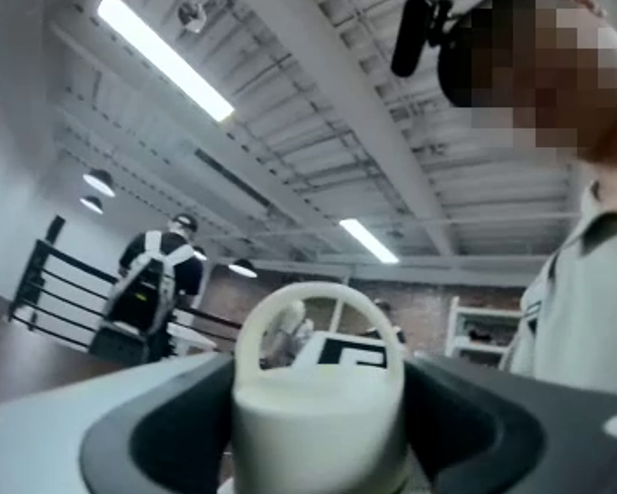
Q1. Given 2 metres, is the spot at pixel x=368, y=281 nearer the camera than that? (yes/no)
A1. no

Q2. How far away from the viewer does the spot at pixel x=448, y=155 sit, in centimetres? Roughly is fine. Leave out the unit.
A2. 208

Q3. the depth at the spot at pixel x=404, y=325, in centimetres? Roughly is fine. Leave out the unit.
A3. 357

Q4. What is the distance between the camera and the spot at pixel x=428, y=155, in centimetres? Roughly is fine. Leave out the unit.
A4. 215

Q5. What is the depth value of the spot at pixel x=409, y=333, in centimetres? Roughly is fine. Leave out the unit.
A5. 347

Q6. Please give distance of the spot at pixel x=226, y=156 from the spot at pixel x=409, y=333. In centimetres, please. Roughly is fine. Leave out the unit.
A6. 335

